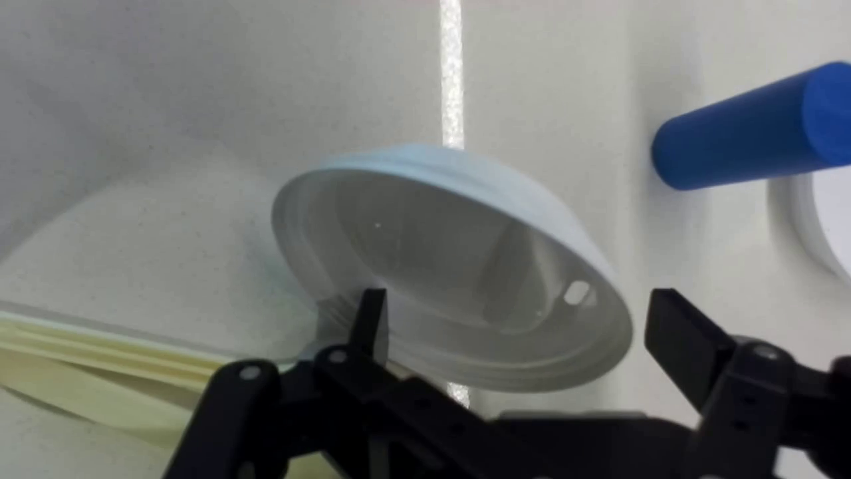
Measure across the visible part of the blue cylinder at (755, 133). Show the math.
Physical span ≈ 2.7 cm
Endpoints: (748, 91), (763, 177)
Apparent span = √((763 - 748)² + (177 - 91)²) = 87 px
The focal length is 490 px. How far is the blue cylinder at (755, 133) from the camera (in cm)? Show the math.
Depth = focal length × physical span / apparent span = 490 × 2.7 / 87 = 15.2 cm
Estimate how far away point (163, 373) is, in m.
0.149
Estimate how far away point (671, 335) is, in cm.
14.7
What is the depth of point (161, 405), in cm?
14.8
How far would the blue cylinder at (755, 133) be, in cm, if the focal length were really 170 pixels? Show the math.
Depth = focal length × physical span / apparent span = 170 × 2.7 / 87 = 5.3 cm
